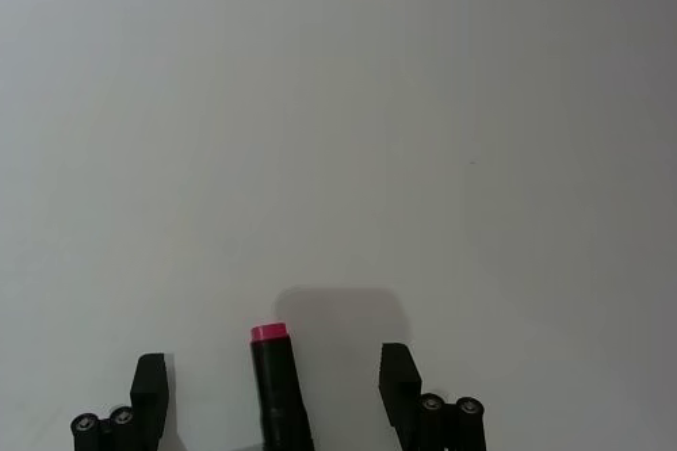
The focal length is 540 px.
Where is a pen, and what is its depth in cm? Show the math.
Pixel: (279, 396)
Edges: (259, 404), (302, 398)
Span in the image = sqrt((302 - 259)**2 + (404 - 398)**2) = 43 px
Physical span ~ 1.5 cm
Depth = focal length * physical span / span in the image = 540 * 1.5 / 43 = 18.8 cm
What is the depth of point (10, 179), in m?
0.211
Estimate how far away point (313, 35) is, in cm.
25.6
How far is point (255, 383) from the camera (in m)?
0.196
